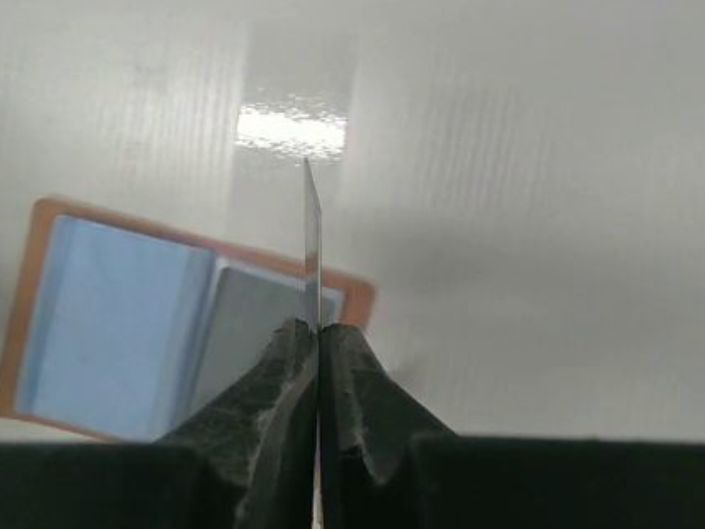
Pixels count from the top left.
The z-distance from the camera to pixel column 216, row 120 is 290 millimeters.
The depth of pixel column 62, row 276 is 286 millimeters.
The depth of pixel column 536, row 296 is 301 millimeters.
